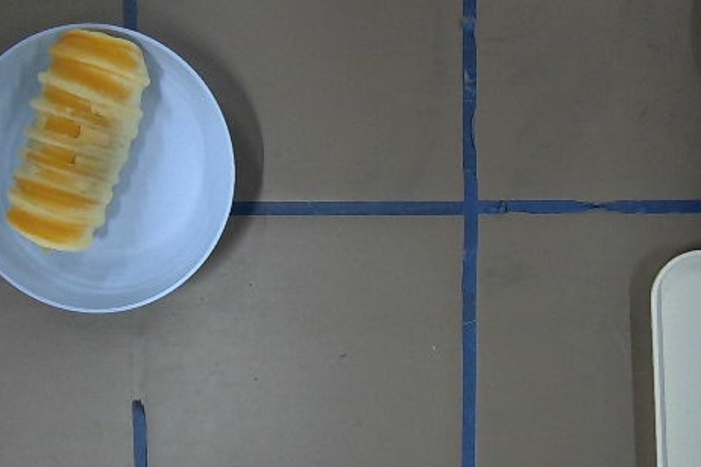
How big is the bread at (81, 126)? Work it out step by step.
Real size ≈ 14.9 cm
Endpoints: (51, 247), (105, 34)
Apparent size = √((105 − 51)² + (247 − 34)²) = 220 px
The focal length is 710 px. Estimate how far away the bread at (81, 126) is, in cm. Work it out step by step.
Depth = focal length × real size ÷ apparent size = 710 × 14.9 ÷ 220 = 48.1 cm
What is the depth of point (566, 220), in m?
0.52
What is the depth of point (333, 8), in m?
0.51
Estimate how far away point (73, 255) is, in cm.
51.7
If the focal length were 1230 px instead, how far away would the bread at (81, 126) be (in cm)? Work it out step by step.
Depth = focal length × real size ÷ apparent size = 1230 × 14.9 ÷ 220 = 83.3 cm
